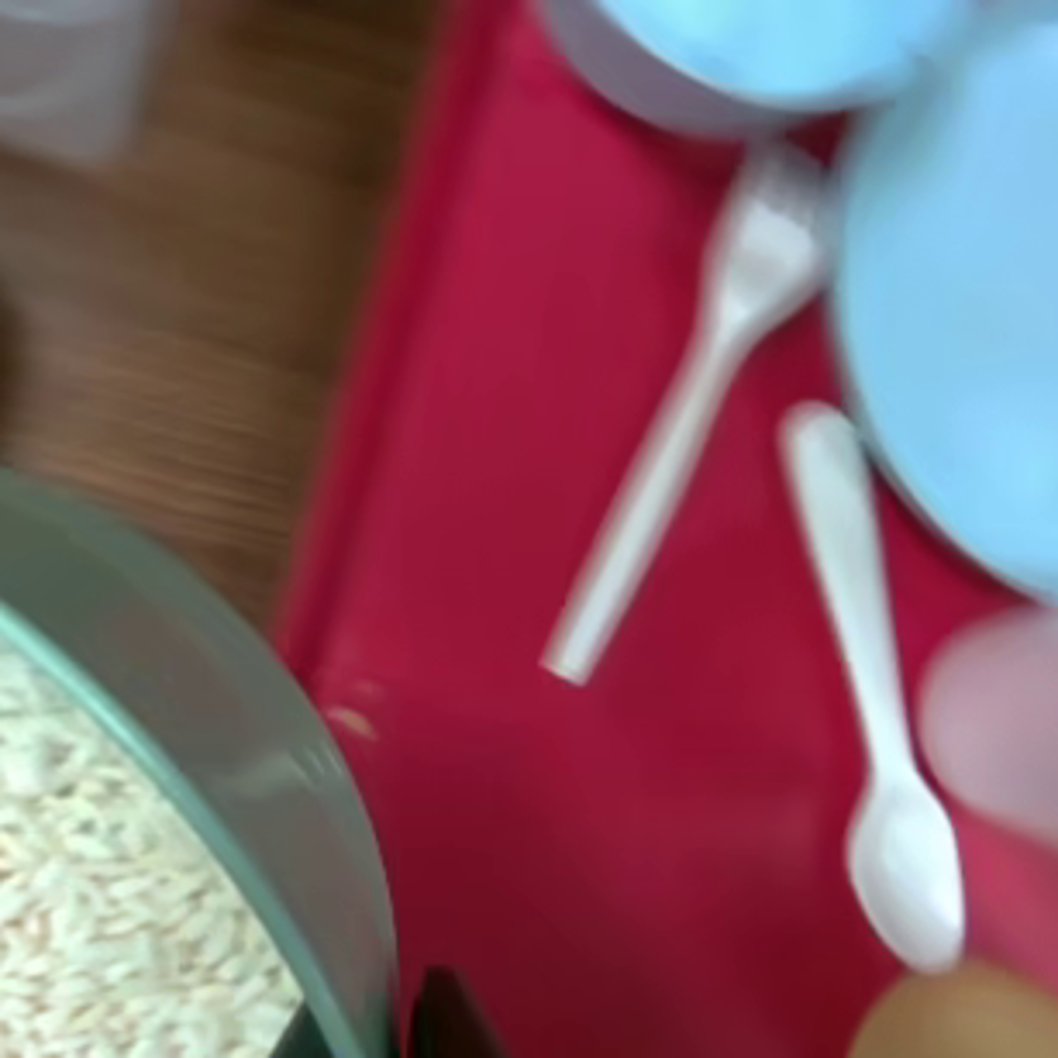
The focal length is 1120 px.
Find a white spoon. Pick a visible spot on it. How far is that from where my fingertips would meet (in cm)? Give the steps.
Where the fingertips would meet: pixel (390, 1020), depth ≈ 9.5 cm
White spoon: pixel (901, 859), depth ≈ 31.4 cm
Ahead = object depth - fingertip depth = 31.4 - 9.5 = 21.9 cm
Right of the fingertips ≈ 14.2 cm
Down from the fingertips ≈ 3.3 cm
Distance = sqrt(ahead^2 + right^2 + down^2) = sqrt(21.9^2 + 14.2^2 + 3.3^2) = 26.3 cm
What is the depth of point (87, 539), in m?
0.10
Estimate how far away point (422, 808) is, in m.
0.30
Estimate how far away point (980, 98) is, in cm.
32.6
